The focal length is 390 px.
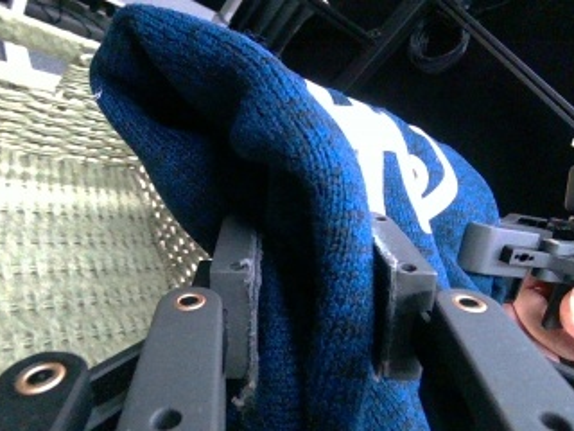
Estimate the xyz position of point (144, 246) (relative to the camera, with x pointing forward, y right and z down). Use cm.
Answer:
(33.2, -12.4, 2.7)

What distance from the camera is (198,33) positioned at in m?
0.09

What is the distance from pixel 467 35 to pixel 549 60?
0.893 feet

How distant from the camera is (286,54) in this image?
1.79 metres

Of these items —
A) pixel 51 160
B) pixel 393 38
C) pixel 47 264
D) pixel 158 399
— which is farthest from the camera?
pixel 393 38

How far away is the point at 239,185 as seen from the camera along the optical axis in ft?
0.35

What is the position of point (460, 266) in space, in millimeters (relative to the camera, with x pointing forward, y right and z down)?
(195, 85, 25)

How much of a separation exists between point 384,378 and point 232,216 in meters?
0.05

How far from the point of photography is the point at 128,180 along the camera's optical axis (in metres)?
0.37

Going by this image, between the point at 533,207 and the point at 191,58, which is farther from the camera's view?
the point at 533,207

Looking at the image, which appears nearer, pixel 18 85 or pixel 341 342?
pixel 341 342

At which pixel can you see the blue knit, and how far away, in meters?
[286, 180], 0.086 meters

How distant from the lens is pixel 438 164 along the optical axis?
0.20 meters

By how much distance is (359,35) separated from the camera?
59.98 inches

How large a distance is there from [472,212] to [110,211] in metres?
0.28

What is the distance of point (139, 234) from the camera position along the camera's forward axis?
1.105 ft

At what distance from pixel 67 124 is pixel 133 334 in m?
0.18

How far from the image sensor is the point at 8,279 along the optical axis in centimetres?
24.5
